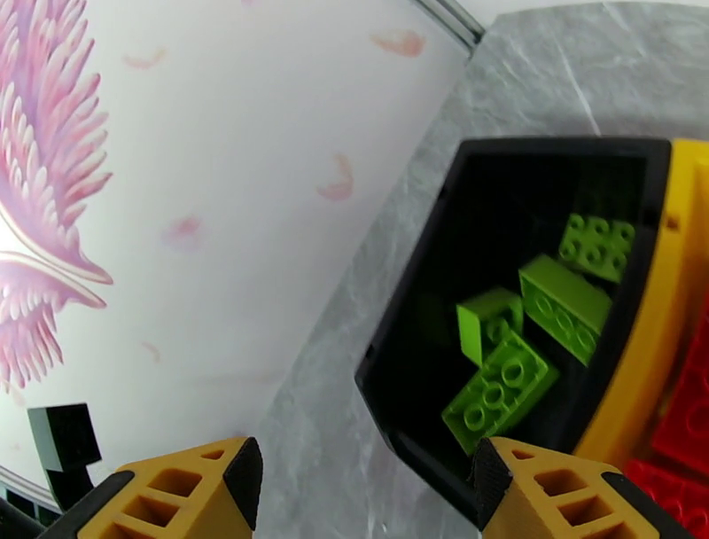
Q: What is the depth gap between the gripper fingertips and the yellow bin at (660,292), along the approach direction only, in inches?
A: 0.5 in forward.
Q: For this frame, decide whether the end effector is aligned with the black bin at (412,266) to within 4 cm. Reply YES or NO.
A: YES
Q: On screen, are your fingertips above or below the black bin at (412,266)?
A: In the image, the fingertips are below the black bin at (412,266).
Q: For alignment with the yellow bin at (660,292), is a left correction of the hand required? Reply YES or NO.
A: NO
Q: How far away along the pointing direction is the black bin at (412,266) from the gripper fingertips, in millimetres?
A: 110 mm ahead.
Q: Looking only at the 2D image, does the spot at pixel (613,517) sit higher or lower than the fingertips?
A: The spot at pixel (613,517) is lower in the 2D image.
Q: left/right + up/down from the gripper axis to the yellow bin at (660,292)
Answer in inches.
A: It's 3.4 in right and 1.6 in up.
